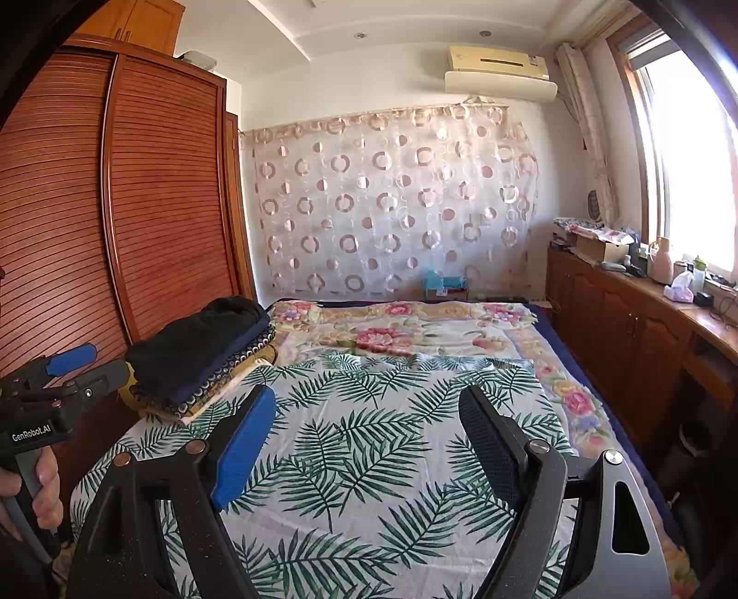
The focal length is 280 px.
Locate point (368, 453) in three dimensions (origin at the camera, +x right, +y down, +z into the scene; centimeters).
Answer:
(0.3, 20.4, 37.6)

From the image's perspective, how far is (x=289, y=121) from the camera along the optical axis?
5.830 ft

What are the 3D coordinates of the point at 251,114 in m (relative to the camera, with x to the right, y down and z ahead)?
(-0.944, -1.632, 1.766)

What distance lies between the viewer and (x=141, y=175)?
25.33 inches

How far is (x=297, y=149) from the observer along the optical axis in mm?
1856

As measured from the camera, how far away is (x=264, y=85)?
5.463 feet

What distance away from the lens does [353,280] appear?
2.205m

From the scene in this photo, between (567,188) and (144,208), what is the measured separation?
2.610 meters

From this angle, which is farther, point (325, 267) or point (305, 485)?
point (325, 267)

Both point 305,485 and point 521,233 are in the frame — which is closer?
point 305,485

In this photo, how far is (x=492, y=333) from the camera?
1.204 metres

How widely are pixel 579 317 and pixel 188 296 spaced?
210.6 cm

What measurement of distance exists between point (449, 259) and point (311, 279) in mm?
1091

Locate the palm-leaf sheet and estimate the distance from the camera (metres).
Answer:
(369, 461), 0.363 metres

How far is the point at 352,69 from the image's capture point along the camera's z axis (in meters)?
1.571

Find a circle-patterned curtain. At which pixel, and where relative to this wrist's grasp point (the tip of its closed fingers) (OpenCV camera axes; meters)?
[392, 208], offset (0.191, -0.803, 1.832)

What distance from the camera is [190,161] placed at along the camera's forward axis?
874 millimetres

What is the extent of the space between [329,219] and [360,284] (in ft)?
1.825
